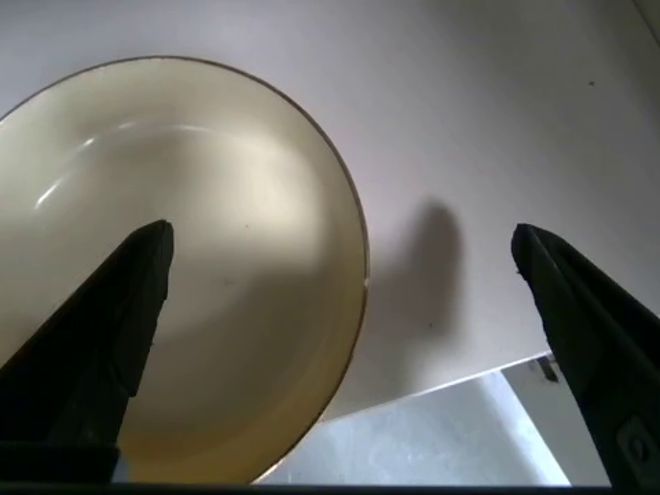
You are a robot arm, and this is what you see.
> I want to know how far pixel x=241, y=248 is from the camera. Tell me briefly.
The depth is 171 millimeters.
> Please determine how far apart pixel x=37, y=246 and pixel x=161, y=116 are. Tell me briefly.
Roughly 68 millimeters in a straight line.
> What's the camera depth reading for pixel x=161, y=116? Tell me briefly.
Its depth is about 174 millimeters.
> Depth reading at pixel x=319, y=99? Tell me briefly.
The depth is 181 millimeters.
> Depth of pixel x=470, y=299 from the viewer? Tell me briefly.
It's 156 millimeters away.
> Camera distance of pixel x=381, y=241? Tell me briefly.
It's roughly 163 millimeters from the lens.
